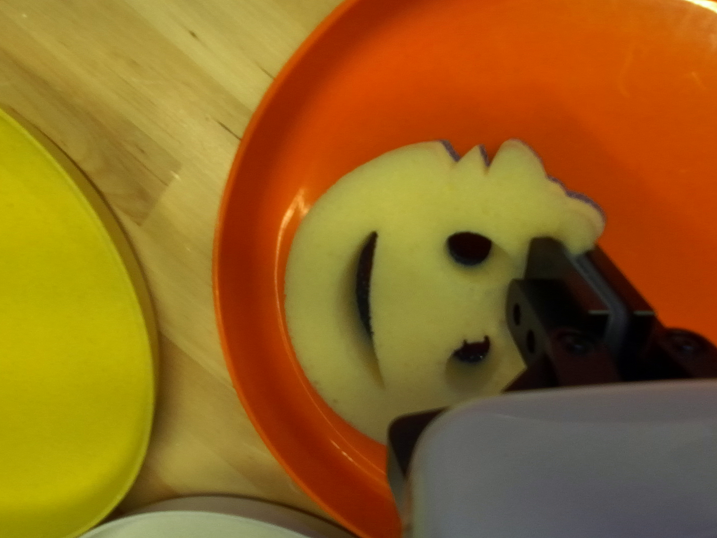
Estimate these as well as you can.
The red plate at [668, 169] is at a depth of 18 centimetres.
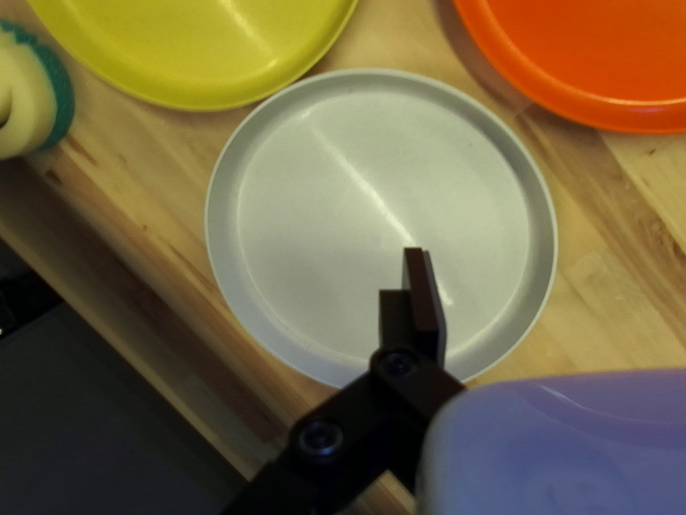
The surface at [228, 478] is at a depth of 62 centimetres.
